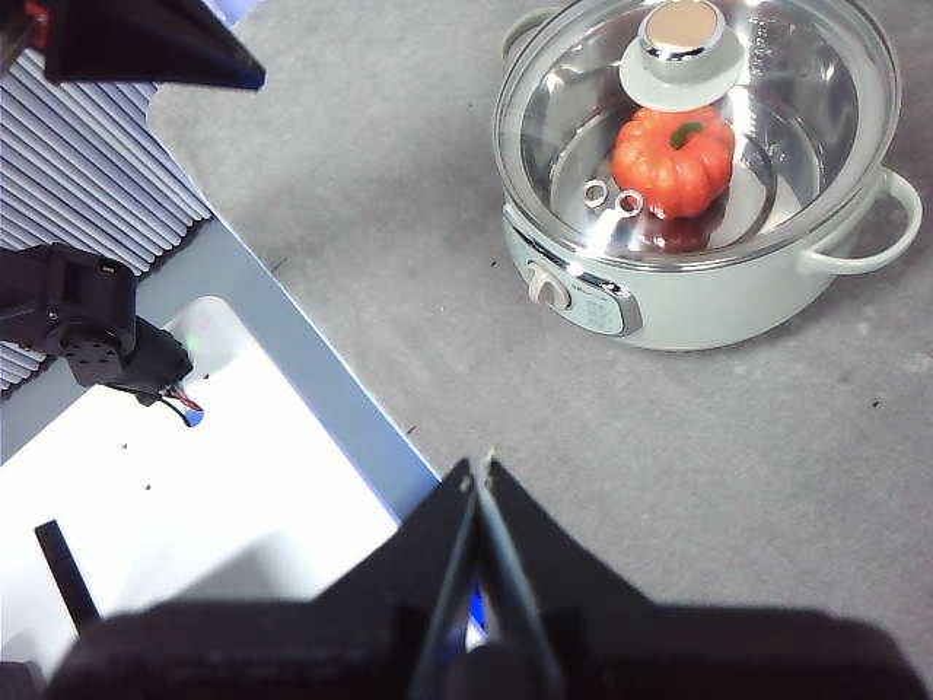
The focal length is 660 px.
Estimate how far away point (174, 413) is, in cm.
58.6
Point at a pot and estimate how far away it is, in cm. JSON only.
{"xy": [710, 280], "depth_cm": 37.4}
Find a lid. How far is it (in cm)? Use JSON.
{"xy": [811, 101], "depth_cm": 44.5}
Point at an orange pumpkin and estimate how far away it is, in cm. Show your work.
Position in the image: (672, 156)
Edges: (613, 162), (731, 162)
Apparent size = 731 − 613 = 118 px
Real size ≈ 7.7 cm
Distance from the camera = focal length × real size / apparent size = 660 × 7.7 / 118 = 43.1 cm
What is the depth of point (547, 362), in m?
0.516
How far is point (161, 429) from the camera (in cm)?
58.3
